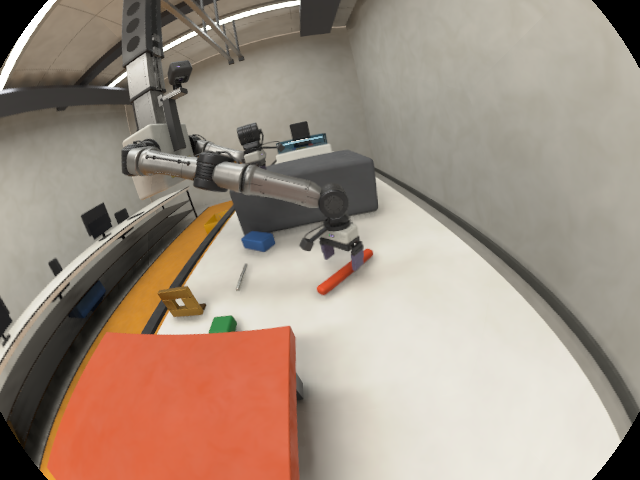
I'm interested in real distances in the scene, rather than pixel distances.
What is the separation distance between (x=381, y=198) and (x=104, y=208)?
3.962 m

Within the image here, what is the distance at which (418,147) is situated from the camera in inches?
107.17

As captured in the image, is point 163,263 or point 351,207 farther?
point 163,263

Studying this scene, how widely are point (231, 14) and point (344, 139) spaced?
13.055ft

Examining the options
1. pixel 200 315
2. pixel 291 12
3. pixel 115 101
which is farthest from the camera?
pixel 115 101

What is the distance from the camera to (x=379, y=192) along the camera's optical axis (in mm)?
1169

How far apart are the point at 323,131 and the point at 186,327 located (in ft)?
17.789

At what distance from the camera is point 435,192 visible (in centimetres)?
260.6

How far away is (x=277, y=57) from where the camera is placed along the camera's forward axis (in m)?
3.994

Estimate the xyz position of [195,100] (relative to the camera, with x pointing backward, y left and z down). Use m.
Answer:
(-4.246, 3.250, -3.642)

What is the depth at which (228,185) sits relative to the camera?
1.559 ft

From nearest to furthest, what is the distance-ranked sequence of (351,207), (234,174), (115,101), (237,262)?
1. (234,174)
2. (237,262)
3. (351,207)
4. (115,101)

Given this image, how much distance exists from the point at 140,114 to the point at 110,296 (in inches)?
125.92

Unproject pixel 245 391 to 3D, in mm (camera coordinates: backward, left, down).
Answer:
(-193, 83, 169)

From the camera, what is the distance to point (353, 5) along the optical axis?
2.524m

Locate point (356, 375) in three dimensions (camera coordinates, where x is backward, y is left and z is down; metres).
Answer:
(-0.338, -0.066, 0.244)

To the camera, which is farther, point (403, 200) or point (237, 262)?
point (403, 200)

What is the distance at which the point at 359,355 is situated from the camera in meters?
0.375

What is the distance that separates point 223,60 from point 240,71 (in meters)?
0.625

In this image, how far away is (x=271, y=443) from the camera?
0.138 meters

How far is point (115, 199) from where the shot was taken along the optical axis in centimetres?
367.9

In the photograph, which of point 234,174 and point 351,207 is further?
point 351,207

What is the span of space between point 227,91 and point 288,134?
2.025 metres
